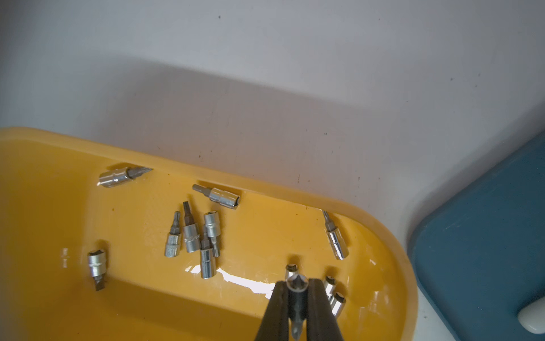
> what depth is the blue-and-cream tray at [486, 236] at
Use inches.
6.0 in
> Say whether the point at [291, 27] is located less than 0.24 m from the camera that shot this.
Yep
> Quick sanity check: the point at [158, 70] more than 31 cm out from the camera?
Nope
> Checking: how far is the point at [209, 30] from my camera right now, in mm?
153 mm
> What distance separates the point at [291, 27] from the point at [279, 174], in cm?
10.9 cm
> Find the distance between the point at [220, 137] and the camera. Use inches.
6.2 in
